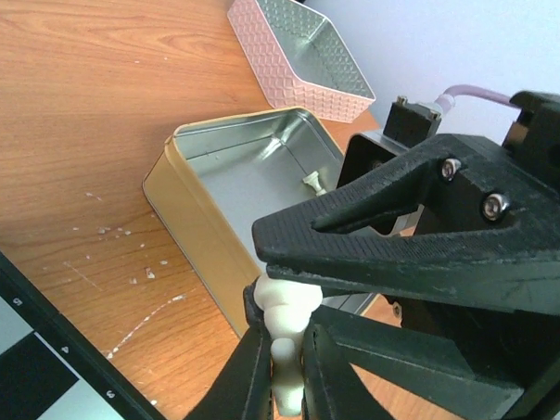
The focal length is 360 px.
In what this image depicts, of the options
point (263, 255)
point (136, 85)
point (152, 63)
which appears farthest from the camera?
point (152, 63)

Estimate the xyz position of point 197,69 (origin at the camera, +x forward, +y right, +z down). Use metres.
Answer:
(0.385, -0.087, -0.149)

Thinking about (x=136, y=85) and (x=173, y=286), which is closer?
(x=173, y=286)

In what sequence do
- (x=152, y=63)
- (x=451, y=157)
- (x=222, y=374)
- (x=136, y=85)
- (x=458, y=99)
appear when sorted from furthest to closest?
1. (x=458, y=99)
2. (x=152, y=63)
3. (x=136, y=85)
4. (x=451, y=157)
5. (x=222, y=374)

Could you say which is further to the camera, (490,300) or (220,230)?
(220,230)

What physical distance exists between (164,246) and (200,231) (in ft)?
0.114

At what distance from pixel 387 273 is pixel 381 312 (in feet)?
1.006

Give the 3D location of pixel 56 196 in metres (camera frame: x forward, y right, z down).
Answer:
(0.229, -0.142, -0.009)

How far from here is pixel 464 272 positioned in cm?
7.9

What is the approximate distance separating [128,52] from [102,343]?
0.852ft

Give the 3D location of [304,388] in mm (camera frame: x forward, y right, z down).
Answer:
(84, 6, 42)

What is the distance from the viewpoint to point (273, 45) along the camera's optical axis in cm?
41.8

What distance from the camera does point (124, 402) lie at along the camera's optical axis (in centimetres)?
18.1

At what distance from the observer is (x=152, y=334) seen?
0.729 ft

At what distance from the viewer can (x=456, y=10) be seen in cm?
56.6

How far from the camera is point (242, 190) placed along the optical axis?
1.080 feet

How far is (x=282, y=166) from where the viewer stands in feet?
1.251

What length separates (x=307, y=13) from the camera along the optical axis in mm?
538

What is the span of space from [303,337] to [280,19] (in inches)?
21.13

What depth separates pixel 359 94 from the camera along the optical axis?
0.534 meters

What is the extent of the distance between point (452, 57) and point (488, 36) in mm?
54

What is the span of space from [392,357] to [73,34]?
346mm
